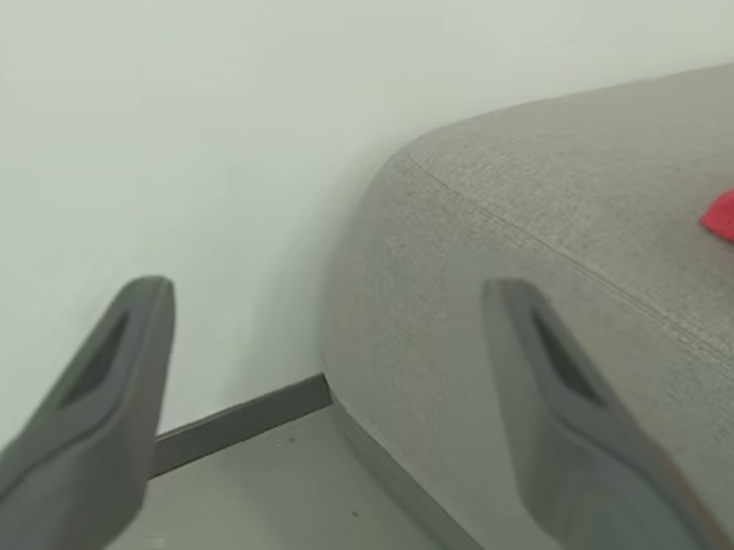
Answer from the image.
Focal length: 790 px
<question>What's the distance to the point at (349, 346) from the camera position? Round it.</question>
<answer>Around 25 in.</answer>
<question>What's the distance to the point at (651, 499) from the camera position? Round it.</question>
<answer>Around 3 in.</answer>
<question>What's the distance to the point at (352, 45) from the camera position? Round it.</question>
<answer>Around 23 in.</answer>
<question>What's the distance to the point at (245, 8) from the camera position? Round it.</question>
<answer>Around 21 in.</answer>
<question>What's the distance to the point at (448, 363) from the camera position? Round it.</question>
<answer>Around 22 in.</answer>
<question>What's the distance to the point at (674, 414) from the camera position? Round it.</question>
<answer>Around 17 in.</answer>
